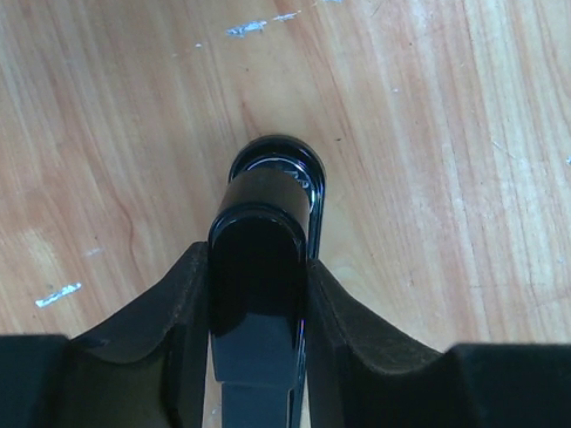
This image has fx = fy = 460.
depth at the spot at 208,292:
12 cm
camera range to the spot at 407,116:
17 cm
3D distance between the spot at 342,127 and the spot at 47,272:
14 cm
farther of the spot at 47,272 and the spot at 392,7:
the spot at 47,272
